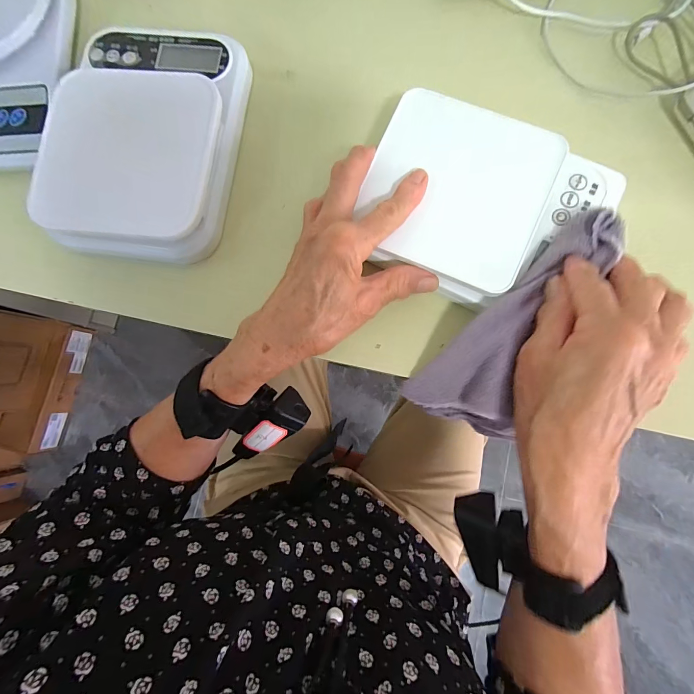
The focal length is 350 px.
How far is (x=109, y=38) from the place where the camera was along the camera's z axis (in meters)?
0.301

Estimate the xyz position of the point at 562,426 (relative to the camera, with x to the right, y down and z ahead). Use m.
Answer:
(0.118, 0.044, 0.194)

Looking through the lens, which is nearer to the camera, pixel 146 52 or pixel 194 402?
pixel 194 402

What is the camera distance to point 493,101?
0.312 m

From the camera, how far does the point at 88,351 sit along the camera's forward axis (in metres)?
1.078

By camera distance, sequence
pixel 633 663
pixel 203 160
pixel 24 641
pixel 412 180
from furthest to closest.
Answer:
pixel 633 663
pixel 203 160
pixel 412 180
pixel 24 641

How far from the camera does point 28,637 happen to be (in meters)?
0.171

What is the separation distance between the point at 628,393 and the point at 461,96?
282 mm

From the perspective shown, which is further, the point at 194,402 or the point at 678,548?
the point at 678,548

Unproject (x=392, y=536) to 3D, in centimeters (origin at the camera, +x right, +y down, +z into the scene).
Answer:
(4.8, 19.9, 37.1)

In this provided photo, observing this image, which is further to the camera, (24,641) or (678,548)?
(678,548)

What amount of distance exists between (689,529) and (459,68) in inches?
46.75

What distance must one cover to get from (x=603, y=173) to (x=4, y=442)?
1422 millimetres

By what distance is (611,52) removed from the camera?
293 millimetres

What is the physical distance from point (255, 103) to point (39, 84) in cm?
18.0

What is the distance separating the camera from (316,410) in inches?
21.26

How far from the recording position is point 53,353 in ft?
3.281

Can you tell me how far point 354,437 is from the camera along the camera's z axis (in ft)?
3.220

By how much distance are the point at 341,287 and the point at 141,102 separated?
0.735ft

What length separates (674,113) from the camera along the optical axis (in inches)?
10.89

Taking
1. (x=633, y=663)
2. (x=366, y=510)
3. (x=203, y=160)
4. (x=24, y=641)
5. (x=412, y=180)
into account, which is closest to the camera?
(x=24, y=641)

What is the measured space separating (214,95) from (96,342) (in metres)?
1.050

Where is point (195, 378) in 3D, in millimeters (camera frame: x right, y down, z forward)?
(-109, 23, 254)
